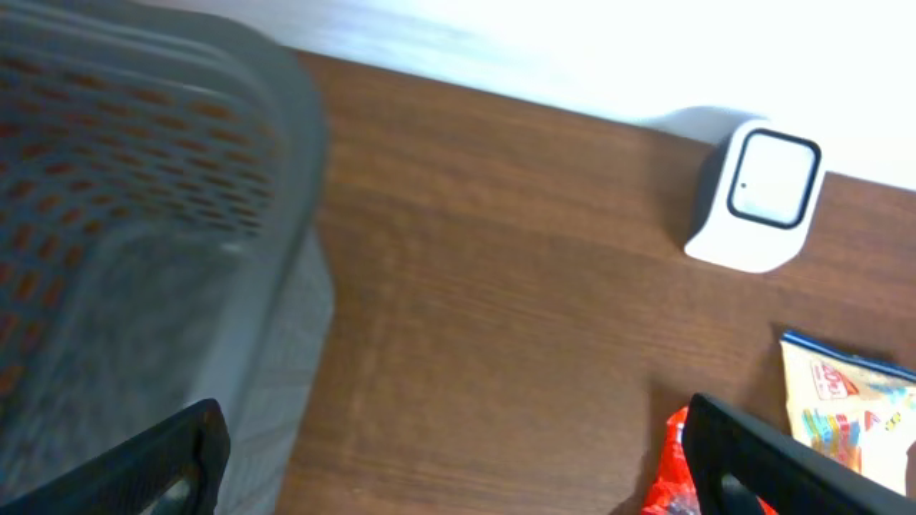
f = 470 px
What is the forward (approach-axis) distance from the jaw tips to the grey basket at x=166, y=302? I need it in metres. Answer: 0.284
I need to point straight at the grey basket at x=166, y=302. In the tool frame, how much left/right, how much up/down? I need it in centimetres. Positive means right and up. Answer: (-26.4, -14.6)
